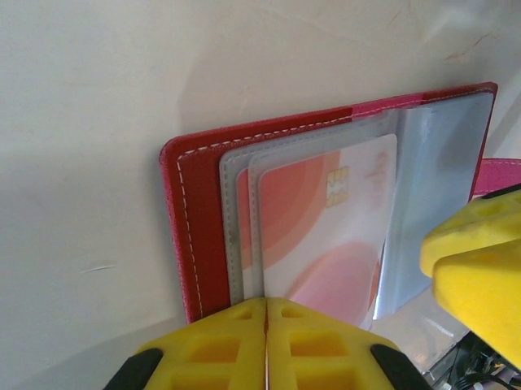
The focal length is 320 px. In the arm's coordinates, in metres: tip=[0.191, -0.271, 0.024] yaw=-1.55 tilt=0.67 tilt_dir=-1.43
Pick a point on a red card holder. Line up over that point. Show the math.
Red card holder: at (189, 158)
Spot straight below the gripper: (251, 300)
Error right in the image ≈ -0.018 m
Error up in the image ≈ 0.049 m
Image right, in the arm's axes = (cos(yaw), sin(yaw)) = (cos(-1.55), sin(-1.55)) = (0.021, -1.000)
Image up, in the arm's axes = (-sin(yaw), cos(yaw)) = (1.000, 0.021)
Move = error right × image right + error up × image up = -0.018 × (0.021, -1.000) + 0.049 × (1.000, 0.021) = (0.049, 0.019) m
Goal = tip + move = (0.191, -0.271) + (0.049, 0.019) = (0.240, -0.252) m
Length of the move = √(0.049² + 0.019²) = 0.053 m
Lined up before moving (within 0.02 m)? 0.053 ≥ 0.02, so no
